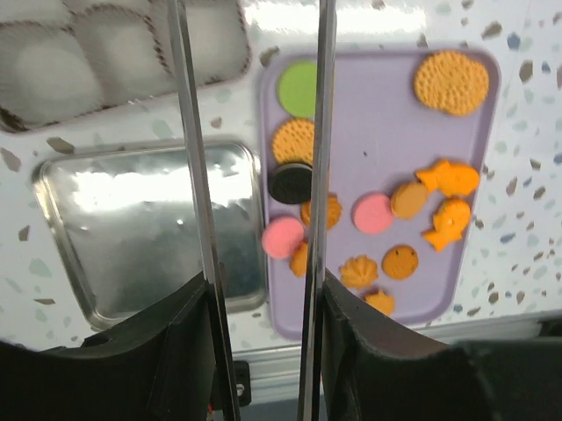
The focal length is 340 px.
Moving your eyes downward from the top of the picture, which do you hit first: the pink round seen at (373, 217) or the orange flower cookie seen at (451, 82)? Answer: The orange flower cookie
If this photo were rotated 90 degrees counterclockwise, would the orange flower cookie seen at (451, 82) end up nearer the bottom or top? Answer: Top
